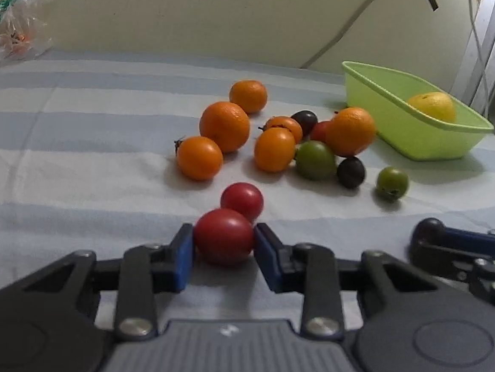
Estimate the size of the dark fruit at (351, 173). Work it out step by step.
Actual size ≈ 2.4 cm
Opposite edges: (344, 159), (358, 187)
Size in the image = √((358 - 344)² + (187 - 159)²) = 31 px
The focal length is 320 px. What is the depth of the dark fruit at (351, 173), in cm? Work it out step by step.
Depth = focal length · actual size / size in the image = 320 · 2.4 / 31 = 24.8 cm
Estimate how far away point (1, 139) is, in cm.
21.2
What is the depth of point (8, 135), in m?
0.22
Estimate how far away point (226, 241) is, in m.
0.14
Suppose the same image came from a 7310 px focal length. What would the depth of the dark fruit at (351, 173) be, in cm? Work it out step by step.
Depth = focal length · actual size / size in the image = 7310 · 2.4 / 31 = 565.9 cm
